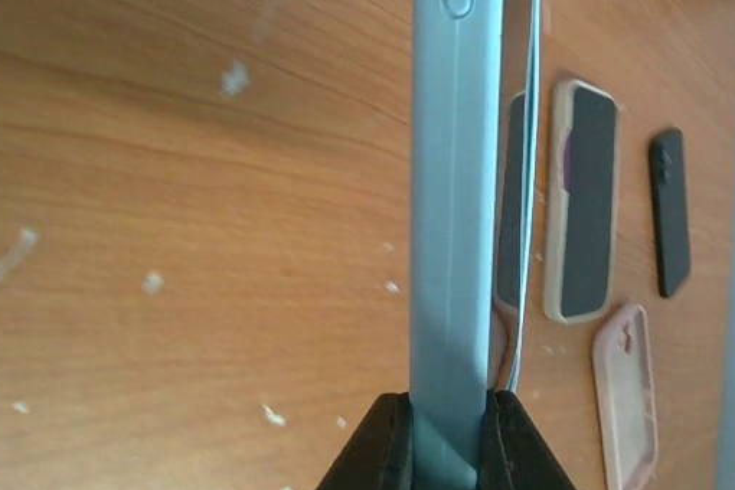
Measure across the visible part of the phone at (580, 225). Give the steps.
Physical span ≈ 15.3 cm
Edge pixels: (576, 322), (587, 83)
Span in the image = √((587 − 576)² + (322 − 83)²) = 239 px
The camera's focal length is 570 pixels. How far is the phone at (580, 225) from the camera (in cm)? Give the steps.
Distance = focal length × physical span ÷ span in the image = 570 × 15.3 ÷ 239 = 36.5 cm
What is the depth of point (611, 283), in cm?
39.8
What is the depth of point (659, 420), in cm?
52.0
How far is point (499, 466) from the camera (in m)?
0.067
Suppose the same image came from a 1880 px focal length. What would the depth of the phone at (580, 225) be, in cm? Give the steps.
Distance = focal length × physical span ÷ span in the image = 1880 × 15.3 ÷ 239 = 120.4 cm
